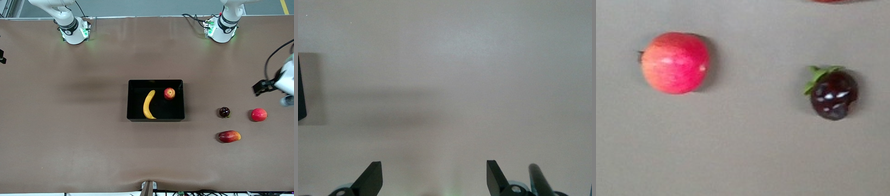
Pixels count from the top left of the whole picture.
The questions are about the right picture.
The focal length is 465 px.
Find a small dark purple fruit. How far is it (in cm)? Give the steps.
Location: (834, 92)
Opposite edges: (819, 115), (848, 73)
Span in the image = sqrt((848 - 819)^2 + (115 - 73)^2) = 51 px
True span ≈ 6.1 cm
Distance from the camera = focal length * true span / span in the image = 465 * 6.1 / 51 = 55.6 cm
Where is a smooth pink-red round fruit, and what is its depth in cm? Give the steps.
Location: (674, 64)
Opposite edges: (640, 63), (710, 63)
Span in the image = 710 - 640 = 70 px
True span ≈ 8.2 cm
Distance from the camera = focal length * true span / span in the image = 465 * 8.2 / 70 = 54.5 cm
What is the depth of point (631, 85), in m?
0.62
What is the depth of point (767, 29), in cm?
58.8
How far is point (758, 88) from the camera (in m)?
0.60
